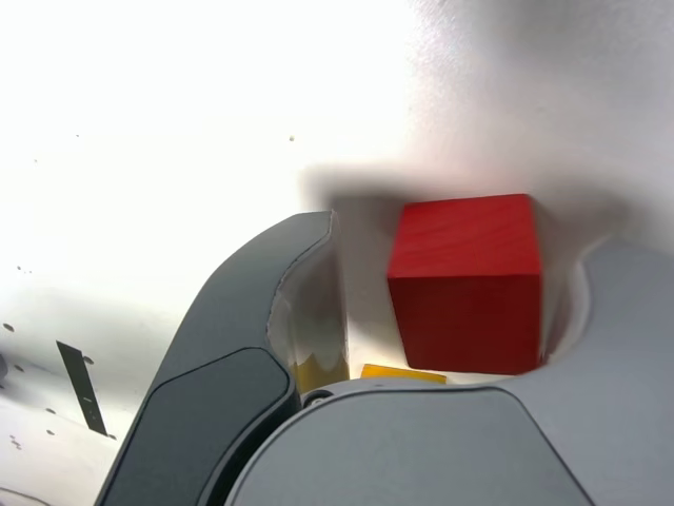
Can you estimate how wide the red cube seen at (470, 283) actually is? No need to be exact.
My estimate is 4cm.
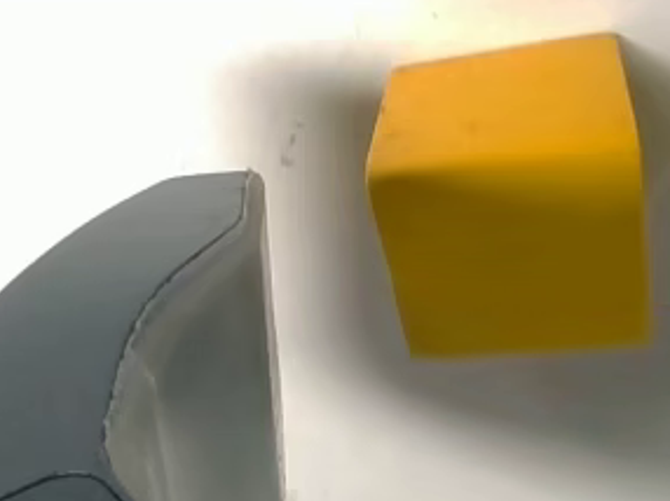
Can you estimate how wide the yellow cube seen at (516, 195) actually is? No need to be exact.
My estimate is 4cm.
